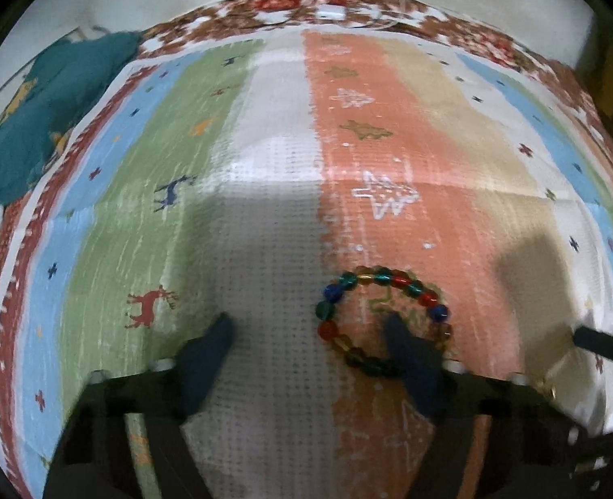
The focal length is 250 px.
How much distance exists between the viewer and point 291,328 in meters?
0.11

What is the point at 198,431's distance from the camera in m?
0.09

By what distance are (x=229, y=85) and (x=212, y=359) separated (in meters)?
0.28

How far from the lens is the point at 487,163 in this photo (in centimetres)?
16.7

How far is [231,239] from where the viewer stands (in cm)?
13.5

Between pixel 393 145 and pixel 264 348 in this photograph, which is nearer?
pixel 264 348

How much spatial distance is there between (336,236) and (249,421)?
10.4 centimetres

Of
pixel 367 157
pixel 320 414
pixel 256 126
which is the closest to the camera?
pixel 320 414

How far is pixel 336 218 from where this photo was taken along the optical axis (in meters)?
0.14

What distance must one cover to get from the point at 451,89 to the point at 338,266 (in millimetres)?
297

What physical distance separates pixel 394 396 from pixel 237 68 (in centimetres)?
37.0

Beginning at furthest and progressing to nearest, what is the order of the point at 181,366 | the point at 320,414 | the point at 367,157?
the point at 367,157 → the point at 320,414 → the point at 181,366

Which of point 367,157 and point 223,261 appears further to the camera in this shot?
point 367,157

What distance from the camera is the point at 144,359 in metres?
0.10

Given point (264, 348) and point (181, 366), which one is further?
point (264, 348)

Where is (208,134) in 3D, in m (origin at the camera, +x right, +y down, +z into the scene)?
(-0.083, -0.097, 0.183)

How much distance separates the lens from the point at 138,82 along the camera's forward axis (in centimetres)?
29.5

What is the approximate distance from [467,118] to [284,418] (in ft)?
1.00

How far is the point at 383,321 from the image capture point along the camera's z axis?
11.2 centimetres

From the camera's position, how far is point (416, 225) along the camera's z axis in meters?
0.14

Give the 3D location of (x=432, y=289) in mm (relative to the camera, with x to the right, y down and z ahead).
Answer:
(66, 21, 118)

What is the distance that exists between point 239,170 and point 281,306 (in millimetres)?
97

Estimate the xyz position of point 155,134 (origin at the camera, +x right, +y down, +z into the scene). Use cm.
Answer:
(-15.0, -11.5, 19.6)
